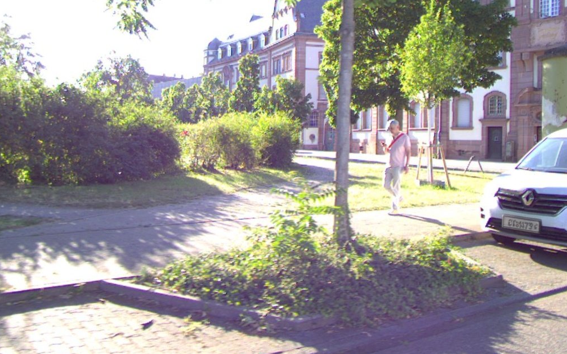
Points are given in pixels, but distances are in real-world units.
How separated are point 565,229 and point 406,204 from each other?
3916mm

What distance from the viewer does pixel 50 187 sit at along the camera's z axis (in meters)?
10.3

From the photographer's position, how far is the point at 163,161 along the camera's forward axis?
1577 cm

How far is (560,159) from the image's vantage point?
990 cm

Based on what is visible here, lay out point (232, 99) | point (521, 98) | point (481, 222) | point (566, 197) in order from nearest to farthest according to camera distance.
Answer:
point (566, 197) → point (481, 222) → point (521, 98) → point (232, 99)

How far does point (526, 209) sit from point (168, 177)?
8243mm

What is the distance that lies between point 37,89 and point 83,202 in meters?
4.58

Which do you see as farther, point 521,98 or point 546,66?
point 521,98

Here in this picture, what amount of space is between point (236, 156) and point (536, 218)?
13146 millimetres

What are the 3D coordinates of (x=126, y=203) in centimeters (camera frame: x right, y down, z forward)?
(-278, 45, 958)

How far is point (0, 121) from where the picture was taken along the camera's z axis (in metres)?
10.9

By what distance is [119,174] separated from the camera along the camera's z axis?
13354 millimetres

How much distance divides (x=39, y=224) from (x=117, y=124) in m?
6.42

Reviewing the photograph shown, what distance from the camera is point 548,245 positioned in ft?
27.3

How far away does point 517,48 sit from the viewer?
135 ft

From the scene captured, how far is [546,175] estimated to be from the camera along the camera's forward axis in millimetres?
7971

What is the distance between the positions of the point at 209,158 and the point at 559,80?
1104cm

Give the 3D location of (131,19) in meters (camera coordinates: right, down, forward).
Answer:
(-3.65, -3.62, 12.71)

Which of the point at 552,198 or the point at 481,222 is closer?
the point at 552,198

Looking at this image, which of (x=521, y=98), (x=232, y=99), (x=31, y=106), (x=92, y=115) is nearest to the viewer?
(x=31, y=106)

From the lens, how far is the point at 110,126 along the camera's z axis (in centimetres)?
1391

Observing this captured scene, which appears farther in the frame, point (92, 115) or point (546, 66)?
point (546, 66)

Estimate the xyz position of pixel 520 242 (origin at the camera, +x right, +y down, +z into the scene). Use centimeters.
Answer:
(331, 87, 849)
